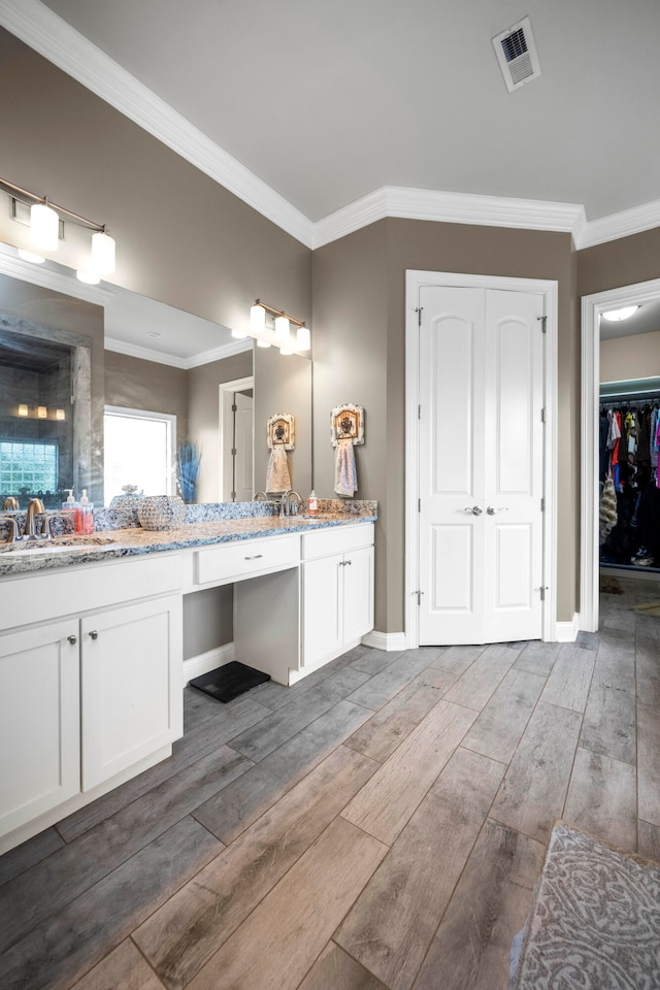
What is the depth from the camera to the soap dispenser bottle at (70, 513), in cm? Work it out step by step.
Edges: (71, 489), (69, 529)
True span across the view ≈ 17.5 cm
Span in the image = √((71 − 69)² + (529 − 489)²) = 40 px
Focal length ≈ 430 px
Depth = focal length × true span ÷ span in the image = 430 × 17.5 ÷ 40 = 188.1 cm
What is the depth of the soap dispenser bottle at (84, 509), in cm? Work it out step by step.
Edges: (83, 489), (84, 535)
True span across the view ≈ 20.0 cm
Span in the image = √((84 − 83)² + (535 − 489)²) = 46 px
Depth = focal length × true span ÷ span in the image = 430 × 20.0 ÷ 46 = 187.0 cm
